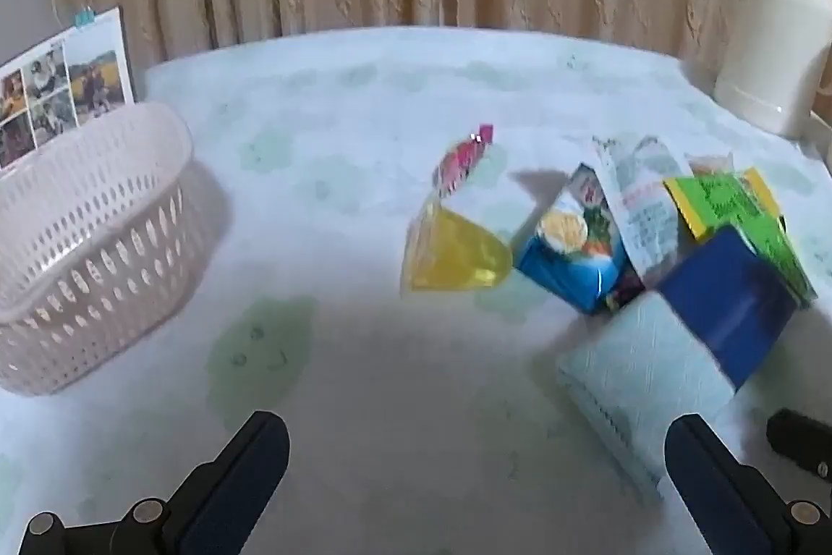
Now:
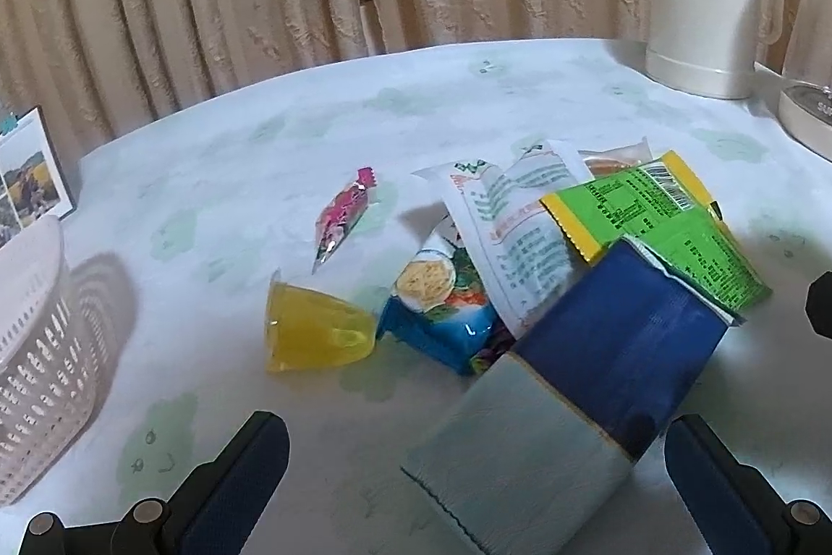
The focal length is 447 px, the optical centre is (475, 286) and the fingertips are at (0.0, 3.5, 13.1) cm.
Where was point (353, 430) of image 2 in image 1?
[489, 346]
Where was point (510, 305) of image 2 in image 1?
[635, 261]
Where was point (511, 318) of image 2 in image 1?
[638, 270]
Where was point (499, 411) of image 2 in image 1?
[645, 335]
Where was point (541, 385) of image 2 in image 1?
[677, 321]
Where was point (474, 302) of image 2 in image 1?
[604, 253]
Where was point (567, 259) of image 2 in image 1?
[676, 235]
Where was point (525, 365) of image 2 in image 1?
[666, 303]
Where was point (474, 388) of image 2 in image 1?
[626, 315]
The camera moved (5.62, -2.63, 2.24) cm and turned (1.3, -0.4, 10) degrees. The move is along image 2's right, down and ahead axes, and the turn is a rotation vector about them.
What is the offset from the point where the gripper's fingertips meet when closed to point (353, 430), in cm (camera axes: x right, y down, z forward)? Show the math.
Match in image 1: (489, 346)
Lens distortion: small
Without the rotation = (489, 346) rotated by (-1.3, 0.4, -10) degrees = (503, 353)
Shift in x = 503 − 353 = 150 px
Pixels from centre = 503 − 475 = 28 px
Depth = (focal length × move right − pixels from centre × move ahead) / shift = (447 × 5.62 − 28 × 2.24) / 150 = (2512.14 − 62.72) / 150 = 2449.42 / 150 = 16.3 cm
Right of the camera ≈ -4.7 cm
Down from the camera ≈ 5.6 cm
From the fingertips = (right, down, depth) − fingertips = (-4.7, 5.6, 16.3) − (0.0, 3.5, 13.1) = (-4.7, 2.1, 3.2) cm
Would the fingertips close on that exact spot? no
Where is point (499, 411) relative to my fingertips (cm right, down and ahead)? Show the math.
Match in image 1: (645, 335)
Lens distortion: small
Without the rotation = (645, 335) rotated by (-1.3, 0.4, -10) degrees = (656, 315)
Shift in x = 656 − 499 = 157 px
Pixels from centre = 656 − 475 = 181 px
Depth = (focal length × move right − pixels from centre × move ahead) / shift = (447 × 5.62 − 181 × 2.24) / 157 = (2512.14 − 405.44) / 157 = 2106.7 / 157 = 13.4 cm
Right of the camera ≈ 0.8 cm
Down from the camera ≈ 3.9 cm
From the fingertips = (right, down, depth) − fingertips = (0.8, 3.9, 13.4) − (0.0, 3.5, 13.1) = (0.8, 0.4, 0.3) cm
Would the fingertips close on that exact spot? yes
